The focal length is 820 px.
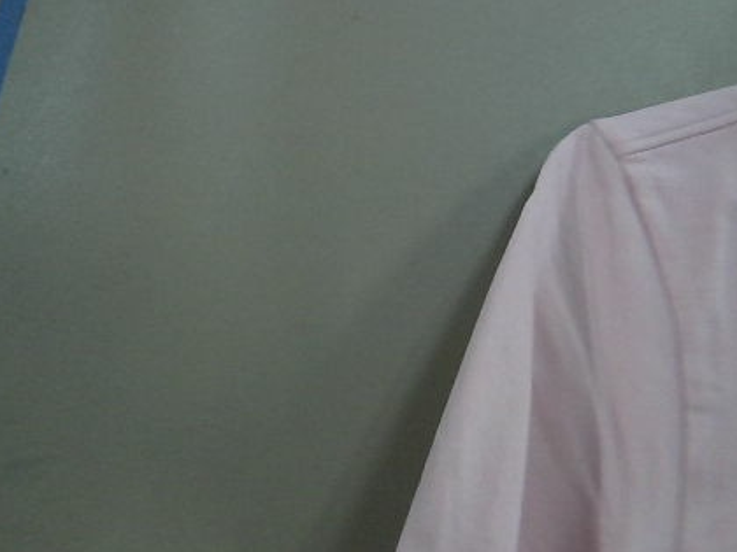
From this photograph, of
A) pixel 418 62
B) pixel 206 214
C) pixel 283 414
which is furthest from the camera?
pixel 418 62

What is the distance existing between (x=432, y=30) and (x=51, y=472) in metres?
0.195

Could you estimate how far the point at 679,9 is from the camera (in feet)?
1.010

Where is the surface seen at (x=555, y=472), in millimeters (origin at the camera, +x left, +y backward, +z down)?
(-56, -243, 59)

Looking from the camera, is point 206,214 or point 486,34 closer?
point 206,214

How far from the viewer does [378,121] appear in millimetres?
282

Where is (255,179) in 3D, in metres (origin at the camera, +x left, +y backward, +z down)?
(0.037, -0.271, -0.032)

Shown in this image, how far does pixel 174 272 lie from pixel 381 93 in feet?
0.312

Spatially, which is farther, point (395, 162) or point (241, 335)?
point (395, 162)

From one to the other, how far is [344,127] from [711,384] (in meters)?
0.146

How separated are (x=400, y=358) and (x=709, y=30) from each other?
0.175 metres

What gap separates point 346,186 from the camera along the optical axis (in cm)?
27.3

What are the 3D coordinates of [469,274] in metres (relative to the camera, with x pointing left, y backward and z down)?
(-0.033, -0.264, -0.001)

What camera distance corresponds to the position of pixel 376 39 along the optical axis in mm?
294

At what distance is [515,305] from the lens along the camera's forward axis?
24.7 cm

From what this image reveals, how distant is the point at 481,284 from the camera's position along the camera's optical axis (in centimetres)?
26.3

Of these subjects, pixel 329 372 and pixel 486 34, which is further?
pixel 486 34

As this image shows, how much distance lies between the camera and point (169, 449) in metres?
0.239

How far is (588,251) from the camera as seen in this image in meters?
0.270

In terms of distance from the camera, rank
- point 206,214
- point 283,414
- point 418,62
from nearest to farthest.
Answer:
point 283,414
point 206,214
point 418,62

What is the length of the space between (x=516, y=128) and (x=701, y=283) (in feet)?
0.265

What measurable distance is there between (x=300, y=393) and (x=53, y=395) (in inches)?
2.87

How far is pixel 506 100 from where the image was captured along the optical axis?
289 mm
